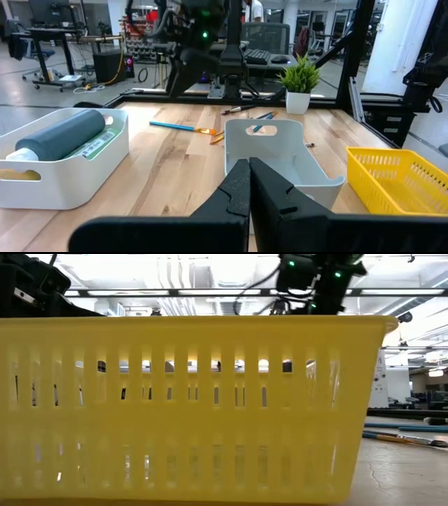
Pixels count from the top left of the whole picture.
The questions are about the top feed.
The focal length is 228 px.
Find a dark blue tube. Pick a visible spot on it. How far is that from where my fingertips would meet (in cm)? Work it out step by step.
Where the fingertips would meet: pixel (247, 167), depth ~ 11.0 cm
Dark blue tube: pixel (63, 135), depth ~ 34.4 cm
Ahead = object depth - fingertip depth = 34.4 - 11.0 = 23.4 cm
Right of the fingertips ~ -25.9 cm
Down from the fingertips ~ -0.9 cm
Distance = sqrt(ahead**2 + right**2 + down**2) = sqrt(23.4**2 + (-25.9)**2 + (-0.9)**2) = 34.9 cm
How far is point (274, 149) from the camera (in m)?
0.418
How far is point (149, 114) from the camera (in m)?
0.639
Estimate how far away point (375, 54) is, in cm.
324.4
